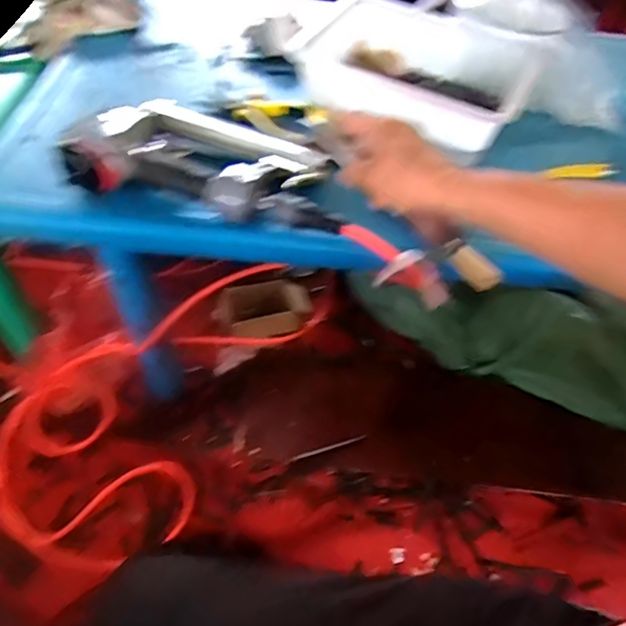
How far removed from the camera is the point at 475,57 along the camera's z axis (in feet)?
2.246

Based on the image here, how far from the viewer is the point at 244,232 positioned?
514 millimetres

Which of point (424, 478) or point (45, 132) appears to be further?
point (424, 478)

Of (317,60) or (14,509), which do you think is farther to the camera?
(14,509)

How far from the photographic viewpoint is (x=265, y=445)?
0.886 meters

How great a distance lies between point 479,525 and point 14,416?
2.573 ft

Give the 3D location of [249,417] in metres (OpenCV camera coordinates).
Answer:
(-0.112, 0.183, 0.905)

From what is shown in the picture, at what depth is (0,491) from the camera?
79.6 centimetres

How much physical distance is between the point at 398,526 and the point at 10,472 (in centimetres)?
61.9

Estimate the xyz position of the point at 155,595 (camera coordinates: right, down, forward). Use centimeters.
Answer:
(-11.2, 20.0, 36.7)

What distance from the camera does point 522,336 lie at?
939 mm

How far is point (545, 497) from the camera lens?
86.2cm

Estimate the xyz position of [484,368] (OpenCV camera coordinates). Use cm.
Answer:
(33.3, 10.8, 100.1)

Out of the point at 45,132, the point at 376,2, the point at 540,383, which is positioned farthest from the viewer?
the point at 540,383

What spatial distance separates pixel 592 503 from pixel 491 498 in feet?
0.556

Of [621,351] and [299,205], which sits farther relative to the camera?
[621,351]

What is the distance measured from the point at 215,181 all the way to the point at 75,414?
21.60 inches

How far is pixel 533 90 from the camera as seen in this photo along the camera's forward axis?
0.673 meters

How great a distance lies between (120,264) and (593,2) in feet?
5.655

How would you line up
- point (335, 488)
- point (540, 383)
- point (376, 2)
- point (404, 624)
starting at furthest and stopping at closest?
point (540, 383), point (335, 488), point (376, 2), point (404, 624)

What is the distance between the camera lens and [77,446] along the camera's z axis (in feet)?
2.734

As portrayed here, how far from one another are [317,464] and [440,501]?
0.208 meters

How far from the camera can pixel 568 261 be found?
359 millimetres
